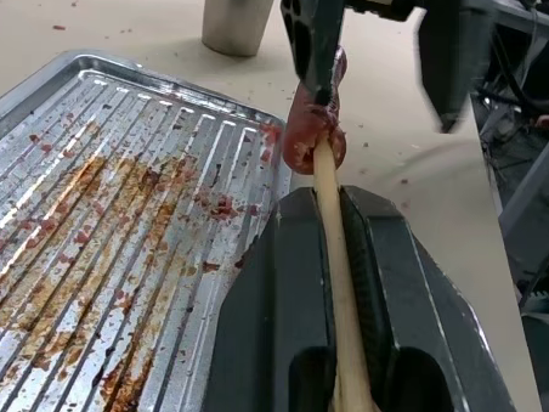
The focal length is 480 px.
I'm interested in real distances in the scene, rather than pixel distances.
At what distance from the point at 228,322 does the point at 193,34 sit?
0.376m

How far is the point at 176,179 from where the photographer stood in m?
0.227

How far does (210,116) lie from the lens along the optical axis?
28.0 centimetres

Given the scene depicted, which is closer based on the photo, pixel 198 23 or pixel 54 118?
pixel 54 118

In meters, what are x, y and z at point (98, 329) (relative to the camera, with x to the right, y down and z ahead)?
(-0.056, 0.040, 0.157)

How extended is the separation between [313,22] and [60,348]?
12.1 cm

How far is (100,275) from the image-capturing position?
0.174 meters

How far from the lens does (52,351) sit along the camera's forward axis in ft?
0.487

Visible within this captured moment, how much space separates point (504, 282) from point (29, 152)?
9.06 inches

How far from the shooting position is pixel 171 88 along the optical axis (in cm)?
29.0

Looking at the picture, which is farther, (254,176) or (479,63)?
(254,176)

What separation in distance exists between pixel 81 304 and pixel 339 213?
108 mm

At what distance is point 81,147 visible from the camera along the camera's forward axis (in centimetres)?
22.8

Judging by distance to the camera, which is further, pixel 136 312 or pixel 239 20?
pixel 239 20

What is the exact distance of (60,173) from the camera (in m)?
0.210

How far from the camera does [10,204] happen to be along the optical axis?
18.9 cm

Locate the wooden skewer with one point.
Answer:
(334,233)

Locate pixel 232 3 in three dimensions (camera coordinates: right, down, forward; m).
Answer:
(-0.033, -0.156, 0.357)
